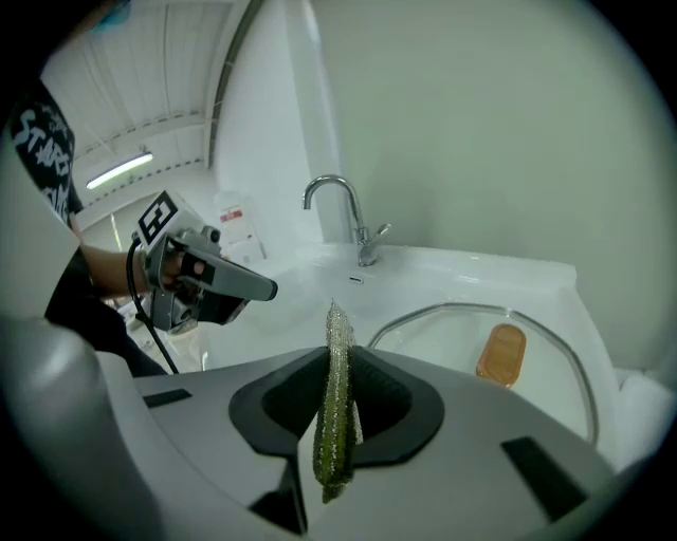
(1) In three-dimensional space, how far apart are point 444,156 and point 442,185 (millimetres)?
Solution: about 87 millimeters
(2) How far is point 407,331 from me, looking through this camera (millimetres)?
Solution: about 336 millimeters
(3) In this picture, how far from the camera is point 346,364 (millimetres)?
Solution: about 100 millimeters
